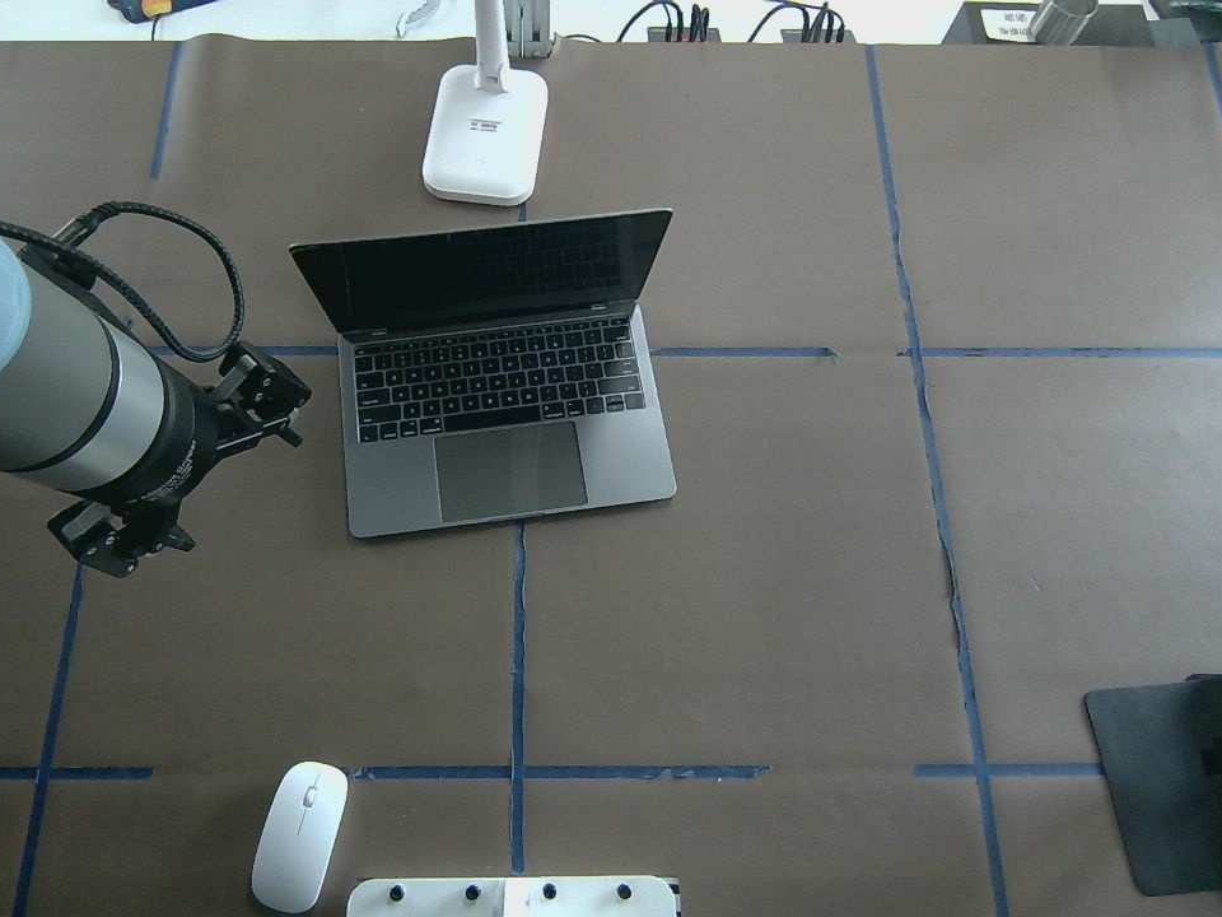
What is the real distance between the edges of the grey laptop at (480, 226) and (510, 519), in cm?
30.5
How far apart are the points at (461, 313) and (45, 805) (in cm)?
56.8
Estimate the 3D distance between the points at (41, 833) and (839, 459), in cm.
77.6
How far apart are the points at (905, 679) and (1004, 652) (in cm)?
9.3
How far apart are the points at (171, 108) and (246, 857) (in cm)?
78.6
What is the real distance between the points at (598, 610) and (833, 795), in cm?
25.0
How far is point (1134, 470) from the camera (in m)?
0.858
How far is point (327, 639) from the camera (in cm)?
79.5
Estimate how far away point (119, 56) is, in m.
1.028
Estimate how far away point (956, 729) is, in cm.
77.1
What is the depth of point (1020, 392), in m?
0.889
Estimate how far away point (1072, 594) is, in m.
0.819
